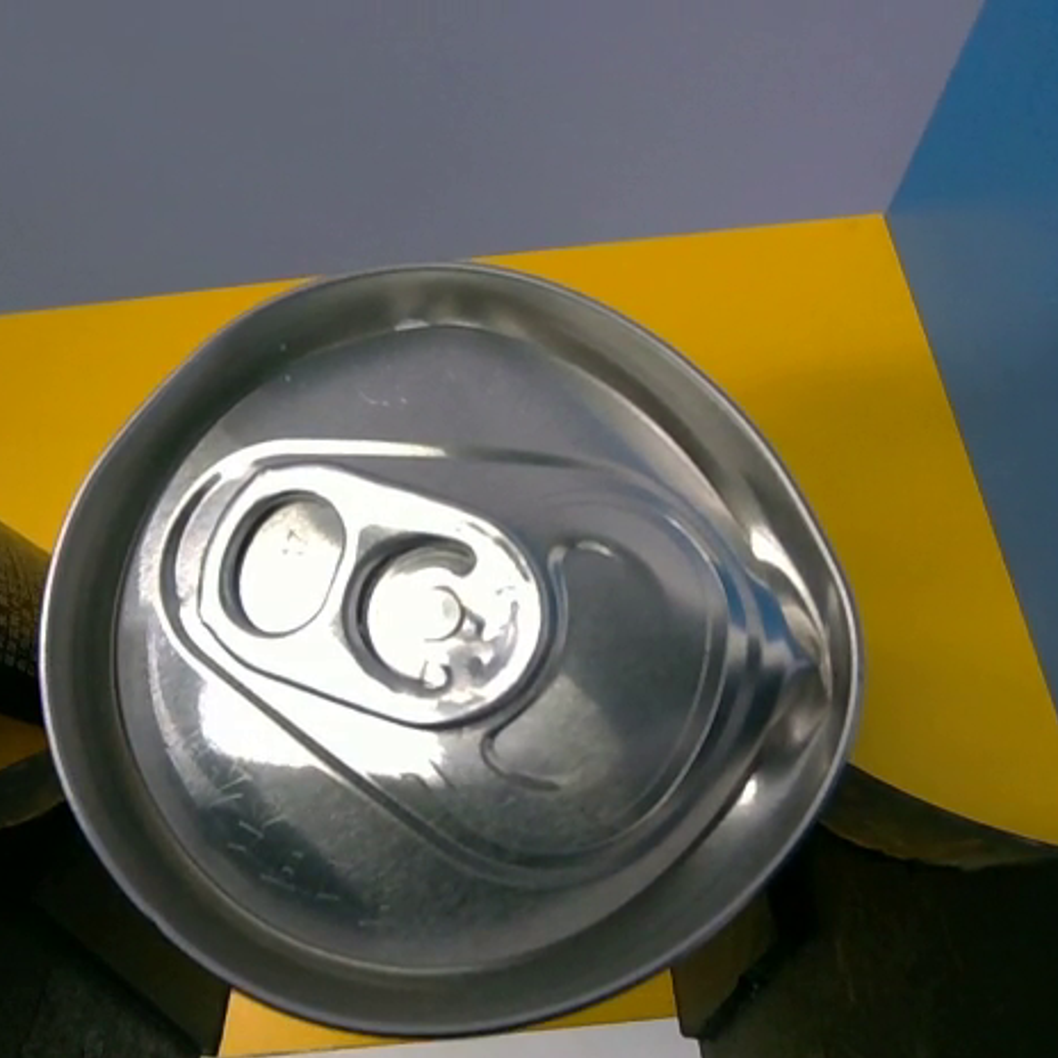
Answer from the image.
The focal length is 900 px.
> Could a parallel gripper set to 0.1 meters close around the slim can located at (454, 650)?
yes
